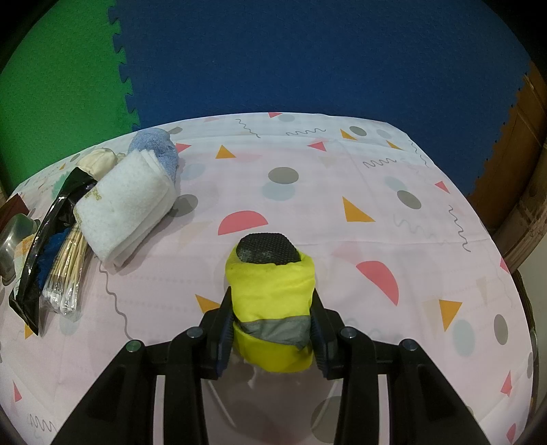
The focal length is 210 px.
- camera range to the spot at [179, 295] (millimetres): 126
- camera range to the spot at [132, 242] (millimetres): 135
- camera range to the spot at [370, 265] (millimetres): 139
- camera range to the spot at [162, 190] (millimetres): 138
